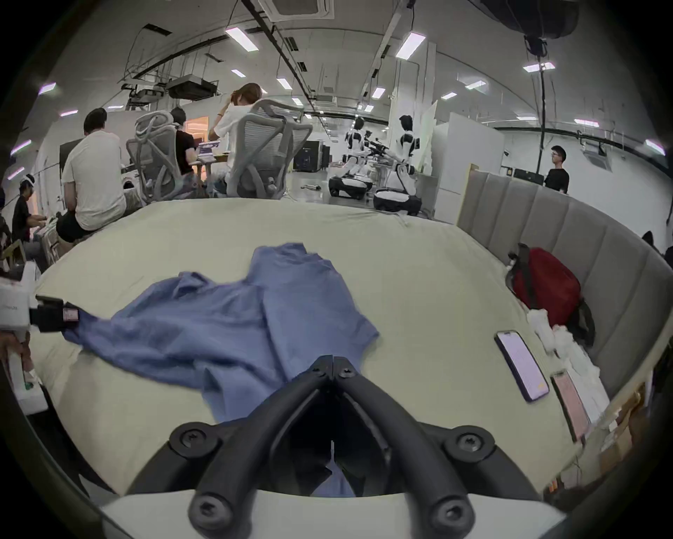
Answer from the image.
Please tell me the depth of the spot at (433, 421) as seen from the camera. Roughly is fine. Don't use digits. one hundred eighty millimetres
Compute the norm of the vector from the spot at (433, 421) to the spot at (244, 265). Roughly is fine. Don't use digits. four hundred fifty-five millimetres
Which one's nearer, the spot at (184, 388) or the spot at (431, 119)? the spot at (184, 388)
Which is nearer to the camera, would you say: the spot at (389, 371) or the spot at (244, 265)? the spot at (389, 371)
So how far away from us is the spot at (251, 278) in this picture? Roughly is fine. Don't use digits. three hundred sixty-six millimetres
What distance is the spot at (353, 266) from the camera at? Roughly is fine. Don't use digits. four hundred seventy-eight millimetres
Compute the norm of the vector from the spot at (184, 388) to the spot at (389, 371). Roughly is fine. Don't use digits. two hundred seventy-one millimetres
